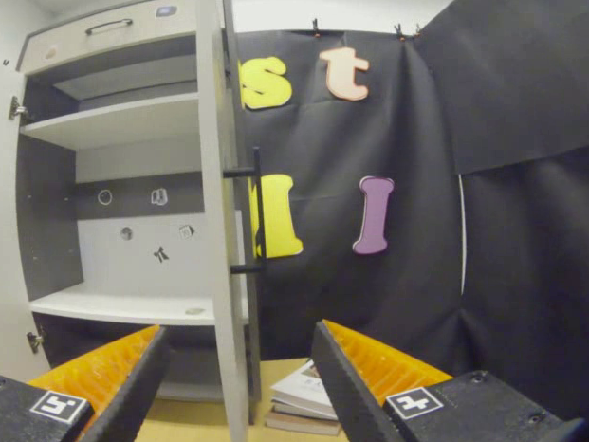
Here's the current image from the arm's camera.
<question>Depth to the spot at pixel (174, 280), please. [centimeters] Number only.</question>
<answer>72.6</answer>
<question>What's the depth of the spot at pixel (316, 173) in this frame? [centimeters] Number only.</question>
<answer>98.5</answer>
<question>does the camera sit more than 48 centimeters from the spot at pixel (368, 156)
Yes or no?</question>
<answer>Yes</answer>
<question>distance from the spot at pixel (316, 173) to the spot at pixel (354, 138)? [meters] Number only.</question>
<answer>0.194</answer>
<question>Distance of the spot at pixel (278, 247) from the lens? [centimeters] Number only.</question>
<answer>98.3</answer>
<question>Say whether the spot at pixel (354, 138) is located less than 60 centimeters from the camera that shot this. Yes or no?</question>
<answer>No</answer>
